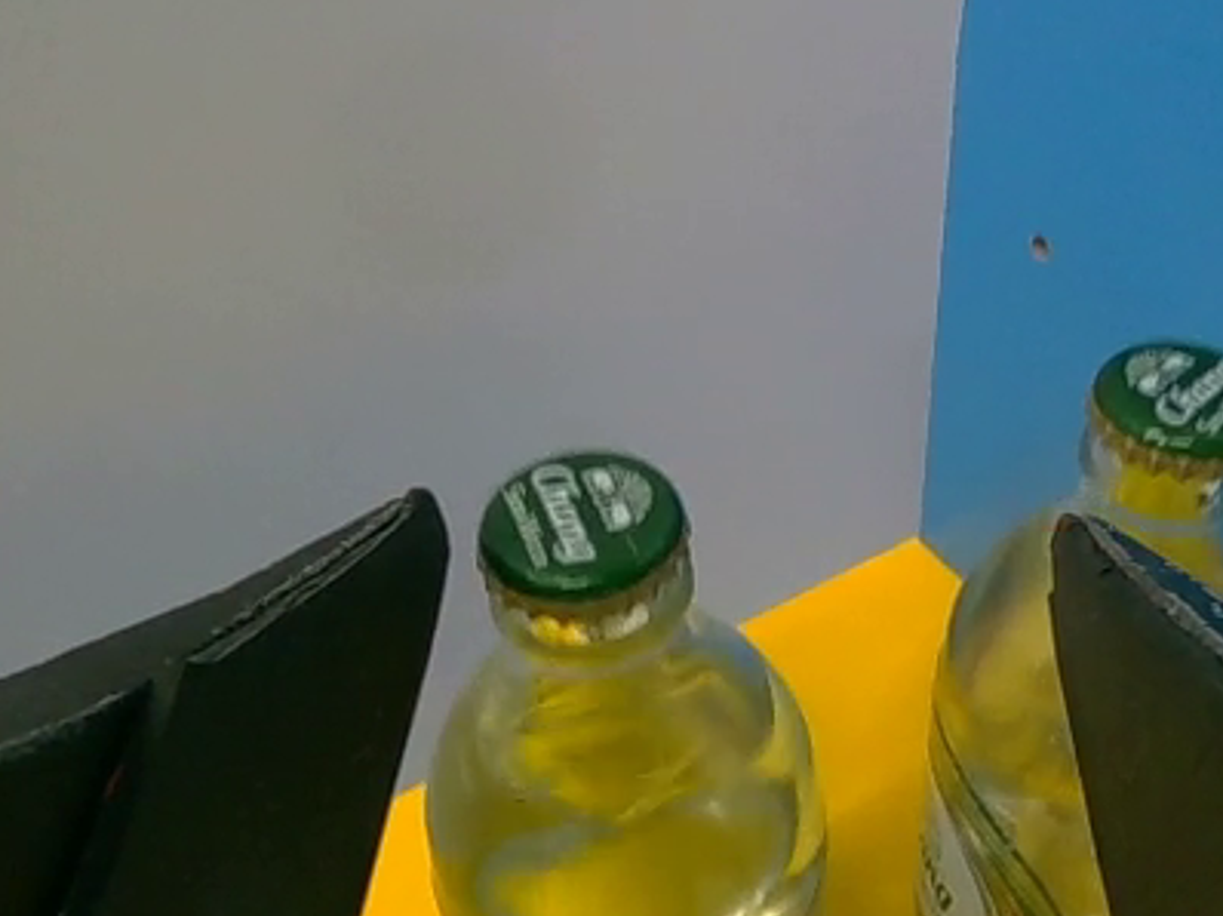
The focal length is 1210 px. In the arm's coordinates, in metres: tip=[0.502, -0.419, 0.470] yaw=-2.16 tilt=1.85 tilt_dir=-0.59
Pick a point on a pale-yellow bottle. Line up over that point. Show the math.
Pale-yellow bottle: pixel (619, 880)
Where the gripper would land: (748, 761)
Offset right in the image ≈ -0.018 m
Offset up in the image ≈ -0.013 m
Image right, in the arm's axes = (cos(yaw), sin(yaw)) = (cos(-2.16), sin(-2.16)) = (-0.556, -0.831)
Image up, in the arm's axes = (-sin(yaw), cos(yaw)) = (0.831, -0.556)
Move = offset right × image right + offset up × image up = -0.018 × (-0.556, -0.831) + (-0.013) × (0.831, -0.556) = (-0.001, 0.022) m
New position = tip + move = (0.502, -0.419) + (-0.001, 0.022) = (0.501, -0.397) m
Length of the move = √((-0.001)² + 0.022²) = 0.022 m
Lined up before moving (within 0.02 m)? 0.022 ≥ 0.02, so no
